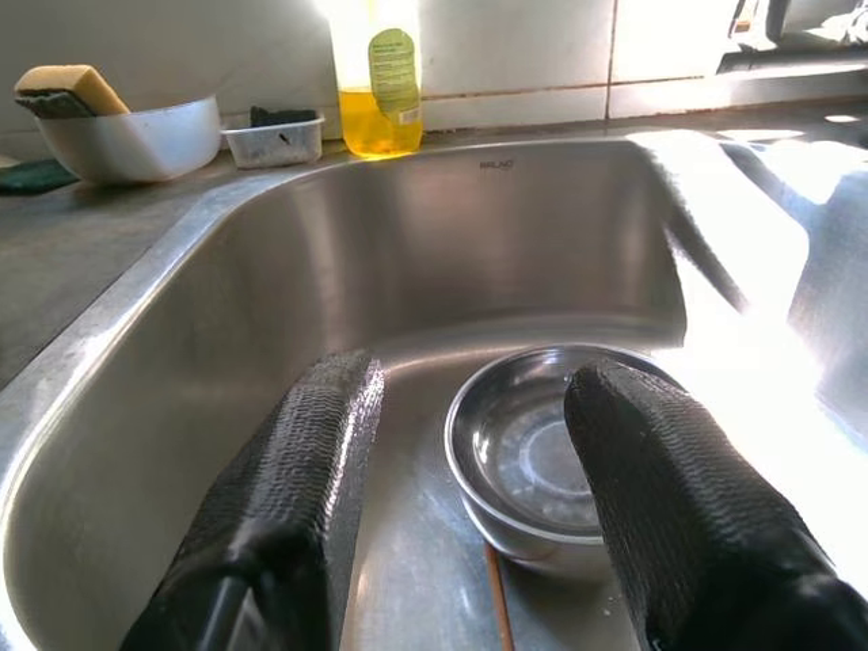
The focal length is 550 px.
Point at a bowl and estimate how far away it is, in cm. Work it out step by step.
Pixel: (155, 145)
Opposite edges: (127, 114), (136, 182)
Apparent span = sqrt((136 - 127)**2 + (182 - 114)**2) = 69 px
Real span ~ 5.2 cm
Depth = focal length * real span / apparent span = 550 * 5.2 / 69 = 41.4 cm
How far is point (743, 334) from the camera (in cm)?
47.3
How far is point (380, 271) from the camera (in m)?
0.484
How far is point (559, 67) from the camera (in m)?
0.510
